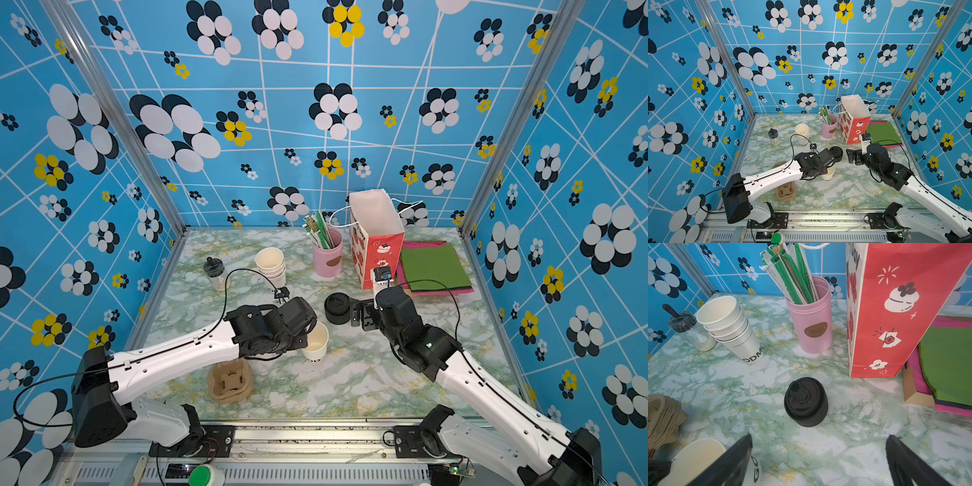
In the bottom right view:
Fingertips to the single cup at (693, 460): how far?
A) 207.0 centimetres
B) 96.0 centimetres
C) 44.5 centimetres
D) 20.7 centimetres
D
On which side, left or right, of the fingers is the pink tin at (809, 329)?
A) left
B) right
A
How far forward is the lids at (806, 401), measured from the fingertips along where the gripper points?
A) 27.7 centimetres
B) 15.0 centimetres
B
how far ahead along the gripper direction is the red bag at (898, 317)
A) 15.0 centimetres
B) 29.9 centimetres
A
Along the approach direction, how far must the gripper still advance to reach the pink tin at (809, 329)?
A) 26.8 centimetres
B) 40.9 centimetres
A
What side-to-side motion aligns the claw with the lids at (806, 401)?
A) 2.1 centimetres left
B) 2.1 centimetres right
A
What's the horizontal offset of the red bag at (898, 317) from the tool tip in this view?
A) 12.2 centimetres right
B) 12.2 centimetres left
A
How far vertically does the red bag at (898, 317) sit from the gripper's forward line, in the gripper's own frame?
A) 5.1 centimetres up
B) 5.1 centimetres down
A
